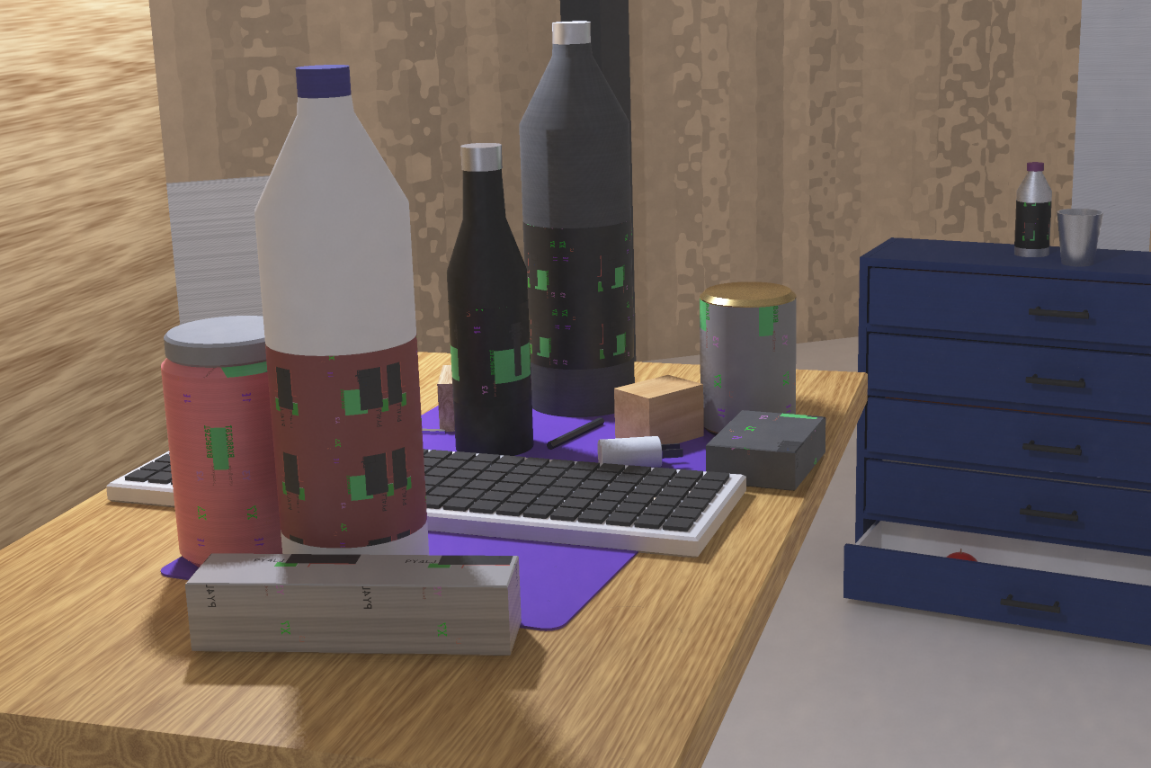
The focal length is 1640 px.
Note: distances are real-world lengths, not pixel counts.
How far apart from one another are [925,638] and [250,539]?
6.882 ft

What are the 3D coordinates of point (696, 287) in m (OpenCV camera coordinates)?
(0.356, -0.285, 4.841)

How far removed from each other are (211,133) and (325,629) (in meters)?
3.573

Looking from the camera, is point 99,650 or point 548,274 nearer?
point 99,650

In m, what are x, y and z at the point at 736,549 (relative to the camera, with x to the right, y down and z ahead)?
(0.102, 0.105, 1.046)

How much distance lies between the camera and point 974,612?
2.951m

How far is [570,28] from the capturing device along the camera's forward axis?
4.199 feet

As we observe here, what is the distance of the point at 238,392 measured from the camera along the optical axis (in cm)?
99.3

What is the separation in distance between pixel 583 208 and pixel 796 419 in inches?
9.43

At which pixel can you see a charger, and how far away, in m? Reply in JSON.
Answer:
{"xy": [637, 451], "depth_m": 1.191}

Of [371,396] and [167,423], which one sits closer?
[371,396]

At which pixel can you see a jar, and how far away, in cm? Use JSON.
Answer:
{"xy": [220, 438], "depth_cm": 99.9}

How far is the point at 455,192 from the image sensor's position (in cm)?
453.9

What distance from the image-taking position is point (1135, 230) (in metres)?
3.893

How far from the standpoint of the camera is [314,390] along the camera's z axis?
0.928 m

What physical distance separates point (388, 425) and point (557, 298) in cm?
39.0

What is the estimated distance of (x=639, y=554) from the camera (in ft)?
3.419

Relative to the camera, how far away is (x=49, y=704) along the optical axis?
86.1cm
